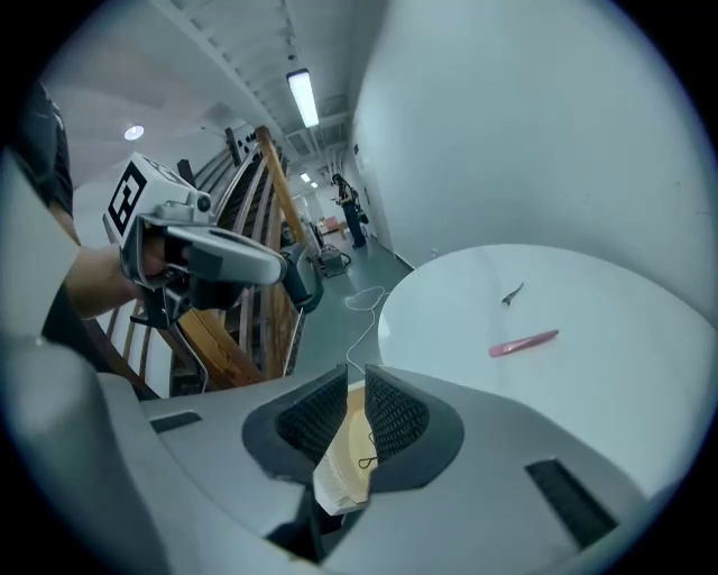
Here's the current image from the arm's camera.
Prompt: Camera-to-small dark clip near x=514, y=294 range in metres? Number only.
Response: 0.25

Prompt: I'd like the distance from the camera to pixel x=343, y=348. (in metres) Number only.
Response: 1.30

Prompt: Measured from the camera, is pixel x=515, y=304 farther than pixel x=353, y=137? Return a boolean.
Response: False

Prompt: What's the distance to pixel x=413, y=228 from the camera position in metres? Number only.
Response: 1.58

Prompt: If I'm looking through this camera, how far away is pixel x=346, y=286 in metres? Number only.
Response: 2.21

